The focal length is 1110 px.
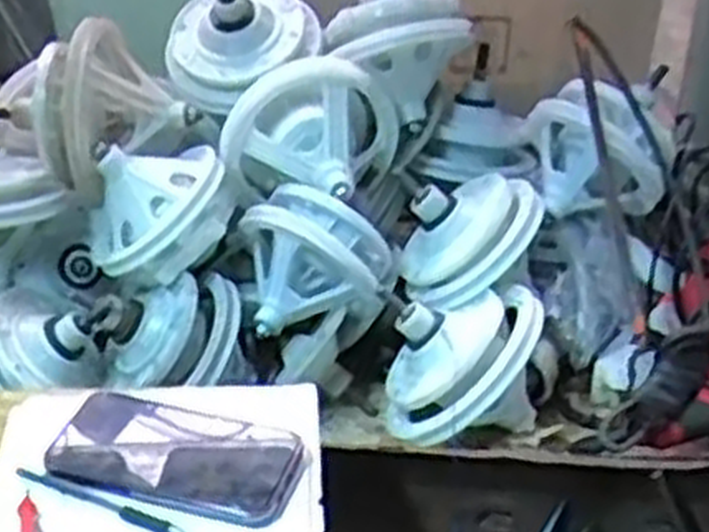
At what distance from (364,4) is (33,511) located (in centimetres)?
54.7

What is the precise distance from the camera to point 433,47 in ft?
3.34

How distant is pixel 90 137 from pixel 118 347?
185 millimetres

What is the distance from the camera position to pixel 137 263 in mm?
983

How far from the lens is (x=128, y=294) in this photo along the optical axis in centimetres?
102.4

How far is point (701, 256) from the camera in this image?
3.394ft

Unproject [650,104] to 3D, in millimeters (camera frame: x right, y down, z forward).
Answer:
(267, -145, 1022)

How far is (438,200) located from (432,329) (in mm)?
124

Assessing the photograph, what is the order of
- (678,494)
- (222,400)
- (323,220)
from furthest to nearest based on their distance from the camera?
(323,220) → (678,494) → (222,400)

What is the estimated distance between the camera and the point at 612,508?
2.936 ft

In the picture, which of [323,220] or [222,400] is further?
[323,220]

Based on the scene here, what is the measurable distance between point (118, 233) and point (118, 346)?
99 millimetres

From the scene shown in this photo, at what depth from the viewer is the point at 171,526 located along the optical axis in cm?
68.9

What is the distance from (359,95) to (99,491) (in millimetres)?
468

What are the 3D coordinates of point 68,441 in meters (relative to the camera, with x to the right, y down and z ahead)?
(-0.193, 0.119, 0.742)

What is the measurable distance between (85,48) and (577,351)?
51.9 centimetres

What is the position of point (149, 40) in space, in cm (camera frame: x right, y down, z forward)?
(-26.0, -28.6, 142.0)

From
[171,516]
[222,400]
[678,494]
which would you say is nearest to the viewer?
[171,516]

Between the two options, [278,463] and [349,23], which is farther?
[349,23]

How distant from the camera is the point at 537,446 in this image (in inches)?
37.98

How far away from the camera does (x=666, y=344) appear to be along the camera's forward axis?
926 mm

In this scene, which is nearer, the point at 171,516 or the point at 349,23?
the point at 171,516

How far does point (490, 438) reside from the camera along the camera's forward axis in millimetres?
979
